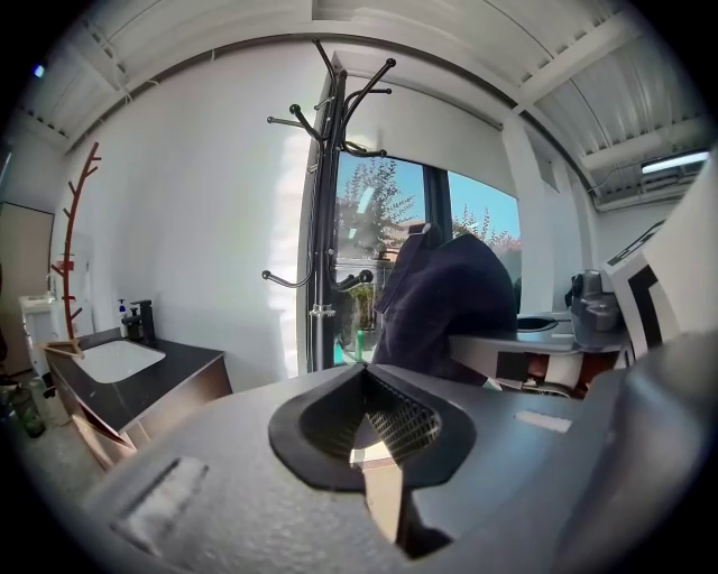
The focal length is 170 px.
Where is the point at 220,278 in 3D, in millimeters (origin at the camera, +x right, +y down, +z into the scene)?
(-503, -22, 508)

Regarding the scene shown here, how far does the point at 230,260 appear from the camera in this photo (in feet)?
1.682

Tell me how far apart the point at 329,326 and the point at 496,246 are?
1.365m

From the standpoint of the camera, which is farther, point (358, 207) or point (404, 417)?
point (358, 207)

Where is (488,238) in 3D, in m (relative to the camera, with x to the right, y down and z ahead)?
(0.931, -0.338, 1.036)

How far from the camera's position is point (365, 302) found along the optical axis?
102.2 cm

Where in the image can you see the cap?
(443, 304)

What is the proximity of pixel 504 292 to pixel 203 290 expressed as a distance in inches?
31.24

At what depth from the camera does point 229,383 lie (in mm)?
522

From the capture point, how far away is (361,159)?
87.0cm

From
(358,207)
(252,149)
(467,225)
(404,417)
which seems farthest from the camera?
(467,225)

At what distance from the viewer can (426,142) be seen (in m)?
0.810

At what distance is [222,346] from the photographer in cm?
51.3

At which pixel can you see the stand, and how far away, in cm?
(327, 225), 33.0 cm

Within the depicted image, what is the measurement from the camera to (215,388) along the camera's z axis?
0.434 metres

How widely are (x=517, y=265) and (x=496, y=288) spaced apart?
5.386 feet

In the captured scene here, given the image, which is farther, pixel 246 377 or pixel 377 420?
pixel 246 377

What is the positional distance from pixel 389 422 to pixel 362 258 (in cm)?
83.9

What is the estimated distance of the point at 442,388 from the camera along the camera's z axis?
0.072m
